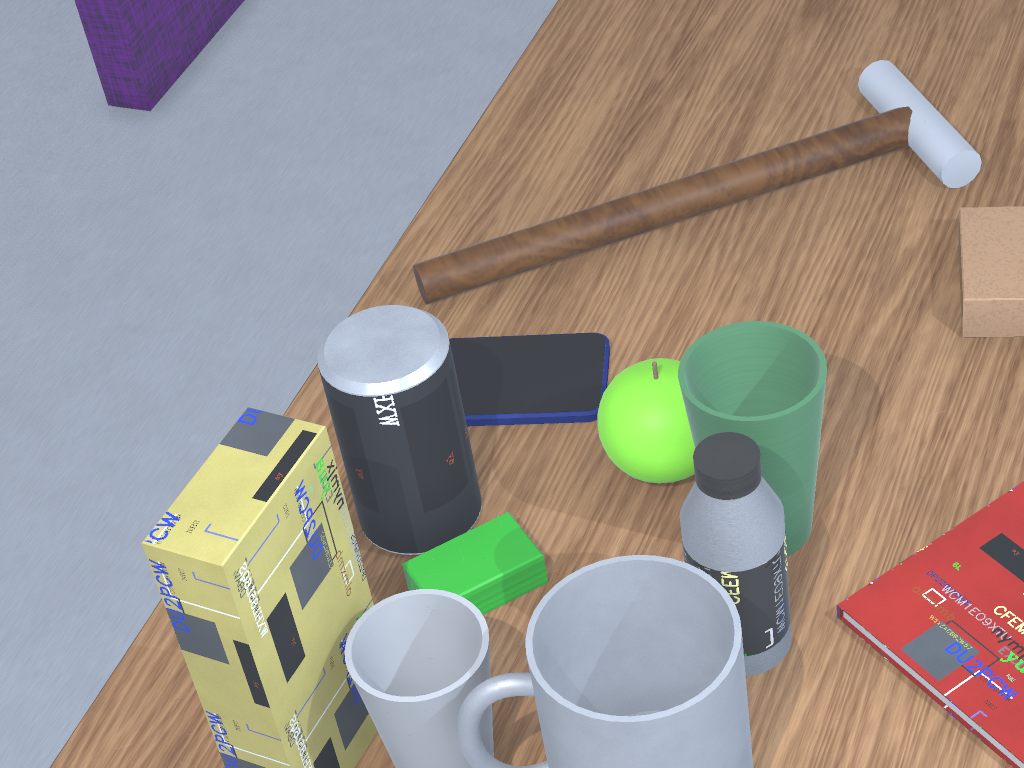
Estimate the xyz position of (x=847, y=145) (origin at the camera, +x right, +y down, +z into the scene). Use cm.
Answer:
(20.4, -14.5, 123.3)

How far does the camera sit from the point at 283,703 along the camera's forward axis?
882 mm

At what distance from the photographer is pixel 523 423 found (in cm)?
111.7

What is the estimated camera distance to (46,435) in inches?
88.18

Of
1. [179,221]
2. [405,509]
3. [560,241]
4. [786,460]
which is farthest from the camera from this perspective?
[179,221]

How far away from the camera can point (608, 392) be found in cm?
105.4

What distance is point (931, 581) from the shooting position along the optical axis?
0.985 metres

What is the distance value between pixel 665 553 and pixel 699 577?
0.160 meters

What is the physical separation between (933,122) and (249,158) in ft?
4.859

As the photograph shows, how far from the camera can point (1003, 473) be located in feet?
3.429

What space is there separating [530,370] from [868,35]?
38.6 cm

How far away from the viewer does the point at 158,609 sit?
1.053 m

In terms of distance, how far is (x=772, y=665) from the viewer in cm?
97.0

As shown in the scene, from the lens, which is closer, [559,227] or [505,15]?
[559,227]

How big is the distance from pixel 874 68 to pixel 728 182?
14.0cm

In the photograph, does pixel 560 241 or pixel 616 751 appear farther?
pixel 560 241

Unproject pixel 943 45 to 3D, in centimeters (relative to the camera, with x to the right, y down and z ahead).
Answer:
(28.4, -22.3, 133.4)
